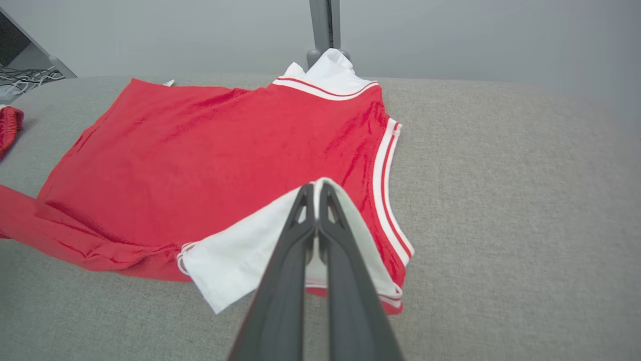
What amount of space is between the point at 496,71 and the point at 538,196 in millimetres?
456

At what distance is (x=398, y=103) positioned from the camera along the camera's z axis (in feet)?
1.026

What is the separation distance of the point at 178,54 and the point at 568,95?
872mm

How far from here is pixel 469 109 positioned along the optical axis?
0.294 m

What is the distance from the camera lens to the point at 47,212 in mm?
259

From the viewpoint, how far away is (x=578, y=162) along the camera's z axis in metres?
0.240

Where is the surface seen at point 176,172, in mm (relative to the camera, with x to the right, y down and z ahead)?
(-164, -6, 279)

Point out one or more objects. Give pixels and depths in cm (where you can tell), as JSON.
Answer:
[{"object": "grey post", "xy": [325, 24], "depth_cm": 54.8}, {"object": "sleeve", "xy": [240, 255]}]

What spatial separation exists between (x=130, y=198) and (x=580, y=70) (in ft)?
2.751

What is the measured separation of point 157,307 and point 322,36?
594 mm

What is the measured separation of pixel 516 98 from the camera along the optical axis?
30.1 cm

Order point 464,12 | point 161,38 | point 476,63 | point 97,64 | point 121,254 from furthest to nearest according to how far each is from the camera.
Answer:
point 97,64, point 161,38, point 476,63, point 464,12, point 121,254

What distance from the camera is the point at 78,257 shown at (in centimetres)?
21.9

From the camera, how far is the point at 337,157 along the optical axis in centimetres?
26.4

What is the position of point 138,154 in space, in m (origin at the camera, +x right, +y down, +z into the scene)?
(-0.226, -0.029, 0.302)

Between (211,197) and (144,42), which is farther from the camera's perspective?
(144,42)

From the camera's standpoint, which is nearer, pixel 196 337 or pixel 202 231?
pixel 196 337

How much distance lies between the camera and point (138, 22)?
634 mm
